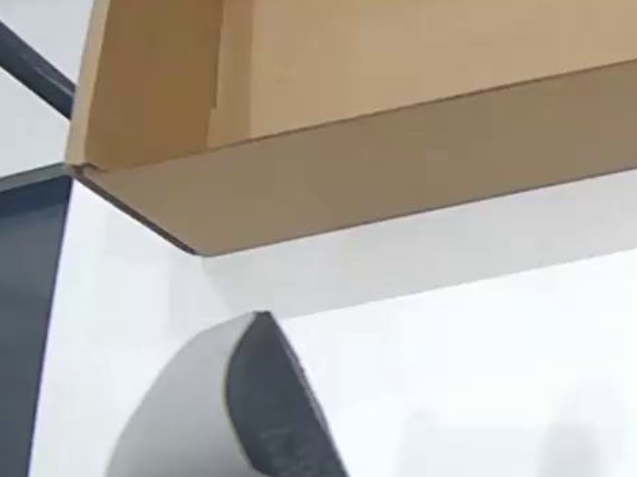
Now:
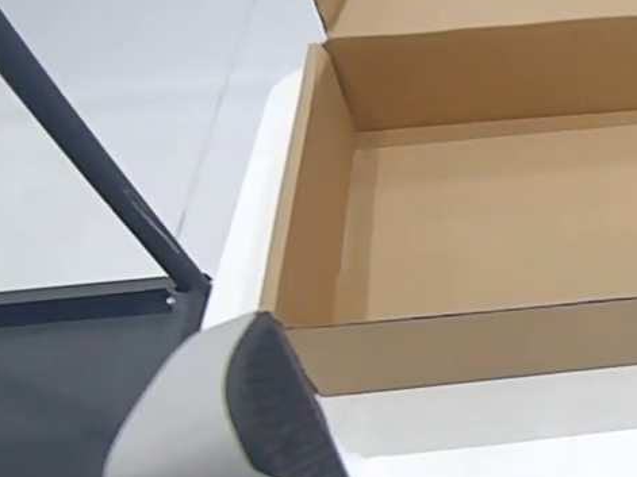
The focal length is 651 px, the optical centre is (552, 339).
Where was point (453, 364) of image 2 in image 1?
[342, 200]
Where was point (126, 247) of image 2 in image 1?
hidden
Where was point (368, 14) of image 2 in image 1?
out of view
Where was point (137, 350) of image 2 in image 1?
hidden
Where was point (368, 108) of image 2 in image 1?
out of view
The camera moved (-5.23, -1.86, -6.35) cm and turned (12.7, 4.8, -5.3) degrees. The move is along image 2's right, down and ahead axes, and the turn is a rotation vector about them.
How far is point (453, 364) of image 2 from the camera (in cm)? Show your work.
Match in image 1: (342, 200)
Lens distortion: small
With the camera's turn undone = (342, 200) rotated by (-12.7, -4.8, 5.3) degrees = (294, 323)
Parallax in x = 294 - 453 = -159 px
Pixels from centre = 294 - 552 = -258 px
Depth = (focal length * move right - pixels from centre * move ahead) / parallax = (651 * (-5.23) - (-258) * (-6.35)) / (-159) = (-3404.73 - 1638.3) / (-159) = -5043.03 / (-159) = 31.7 cm
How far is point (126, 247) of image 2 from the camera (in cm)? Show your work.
Match in image 1: hidden, so can't triangulate
Depth ≈ 100.8 cm
